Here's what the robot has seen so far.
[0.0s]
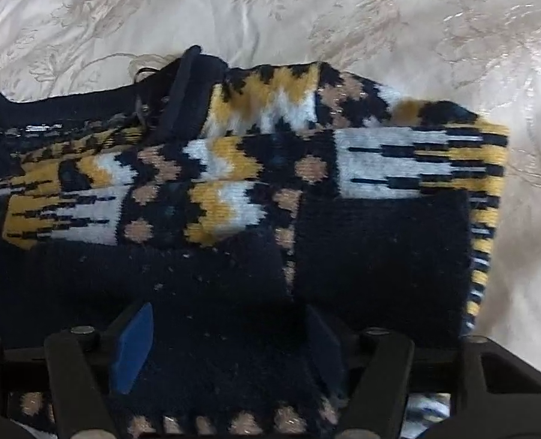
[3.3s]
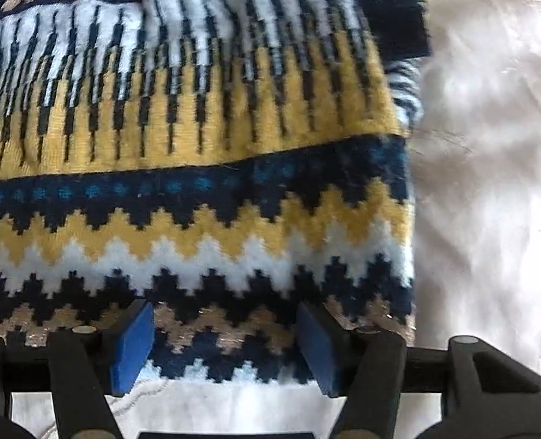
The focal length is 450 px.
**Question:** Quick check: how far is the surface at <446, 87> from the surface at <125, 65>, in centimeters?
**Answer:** ~13.4 cm

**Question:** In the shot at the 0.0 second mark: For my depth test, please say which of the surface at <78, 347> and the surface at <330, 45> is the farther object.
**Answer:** The surface at <330, 45>.

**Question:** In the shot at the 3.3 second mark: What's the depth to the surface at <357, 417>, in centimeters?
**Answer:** Looks like 6.4 cm.

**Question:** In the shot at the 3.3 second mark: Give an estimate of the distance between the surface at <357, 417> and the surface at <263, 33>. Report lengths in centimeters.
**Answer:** The distance is about 15.2 cm.

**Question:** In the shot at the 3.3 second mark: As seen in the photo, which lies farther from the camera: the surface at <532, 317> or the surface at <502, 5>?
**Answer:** The surface at <502, 5>, by depth.

